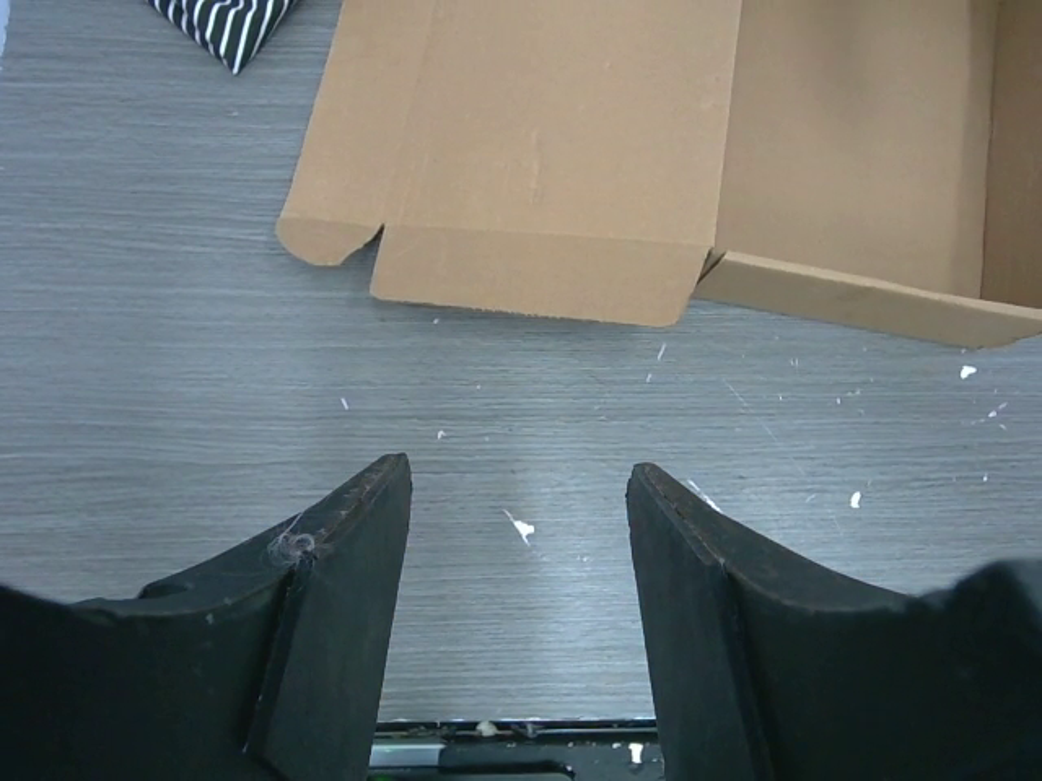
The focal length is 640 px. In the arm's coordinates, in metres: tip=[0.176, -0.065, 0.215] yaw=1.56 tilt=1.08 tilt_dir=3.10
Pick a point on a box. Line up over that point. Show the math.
Box: at (577, 158)
Spot straight below the gripper: (496, 498)
Gap right in the picture ≈ 0.038 m
Gap up in the picture ≈ 0.168 m
Picture right, in the arm's axes = (cos(yaw), sin(yaw)) = (cos(1.56), sin(1.56)) = (0.011, 1.000)
Picture up, in the arm's axes = (-sin(yaw), cos(yaw)) = (-1.000, 0.011)
Move = gap right × picture right + gap up × picture up = 0.038 × (0.011, 1.000) + 0.168 × (-1.000, 0.011) = (-0.168, 0.040) m
Target = tip + move = (0.176, -0.065) + (-0.168, 0.040) = (0.008, -0.025) m
Distance to move = √((-0.168)² + 0.040²) = 0.173 m
Already lined up (within 0.02 m)? 0.173 ≥ 0.02, so no
